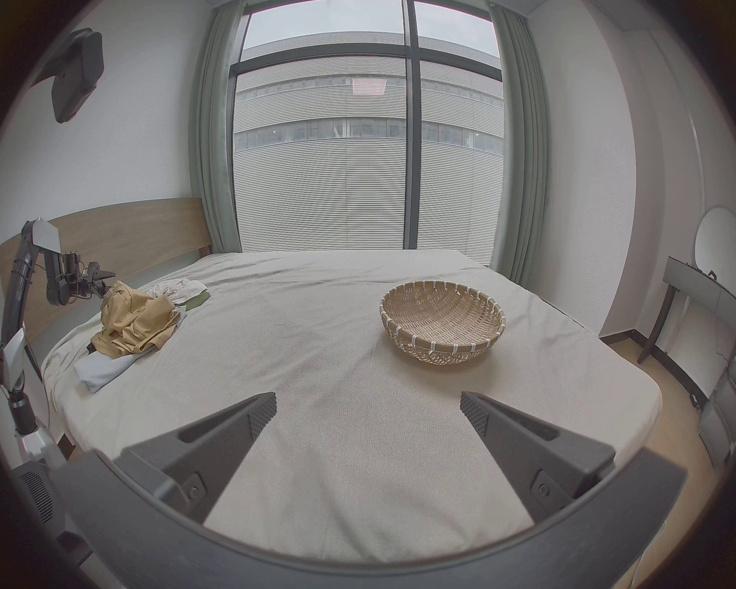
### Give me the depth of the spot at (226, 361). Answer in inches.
Roughly 14.3 in.

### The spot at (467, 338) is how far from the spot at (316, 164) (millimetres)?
Roughly 1516 mm.

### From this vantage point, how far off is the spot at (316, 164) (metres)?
Roughly 1.296 m.

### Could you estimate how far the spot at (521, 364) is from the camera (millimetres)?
Roughly 340 mm.

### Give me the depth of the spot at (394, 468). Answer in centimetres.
Roughly 19.3 cm.

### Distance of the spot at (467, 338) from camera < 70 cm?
Yes.

